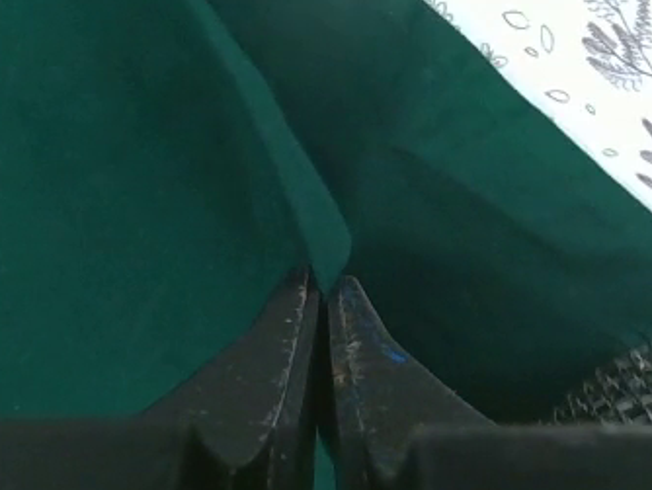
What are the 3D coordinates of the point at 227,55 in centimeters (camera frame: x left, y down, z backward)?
(2.3, -4.4, -17.5)

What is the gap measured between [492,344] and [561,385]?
0.022m

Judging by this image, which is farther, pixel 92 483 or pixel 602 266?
pixel 602 266

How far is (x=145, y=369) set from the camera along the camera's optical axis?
0.655 feet

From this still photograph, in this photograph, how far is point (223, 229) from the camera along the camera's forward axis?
0.188 metres

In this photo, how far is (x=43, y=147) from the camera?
183 mm

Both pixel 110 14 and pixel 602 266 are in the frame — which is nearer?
pixel 110 14

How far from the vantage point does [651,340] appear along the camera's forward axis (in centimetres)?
19.8

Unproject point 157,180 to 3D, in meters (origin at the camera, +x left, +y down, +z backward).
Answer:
(0.041, -0.016, -0.186)

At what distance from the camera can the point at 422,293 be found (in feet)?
0.645

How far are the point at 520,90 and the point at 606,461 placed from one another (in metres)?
0.161

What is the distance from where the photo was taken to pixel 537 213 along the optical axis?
18.9 centimetres

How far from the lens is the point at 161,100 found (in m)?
0.179

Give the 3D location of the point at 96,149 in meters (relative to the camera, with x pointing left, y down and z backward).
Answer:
(0.055, -0.023, -0.183)

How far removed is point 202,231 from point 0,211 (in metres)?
0.050

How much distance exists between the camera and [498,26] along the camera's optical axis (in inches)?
6.97

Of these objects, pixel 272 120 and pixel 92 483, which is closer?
pixel 92 483

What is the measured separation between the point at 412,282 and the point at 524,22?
0.226ft

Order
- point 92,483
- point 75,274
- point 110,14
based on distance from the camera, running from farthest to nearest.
point 75,274, point 110,14, point 92,483

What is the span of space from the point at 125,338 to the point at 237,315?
1.18 inches

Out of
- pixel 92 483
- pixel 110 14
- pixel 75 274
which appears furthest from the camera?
pixel 75 274

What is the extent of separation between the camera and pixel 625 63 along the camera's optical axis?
0.181 metres
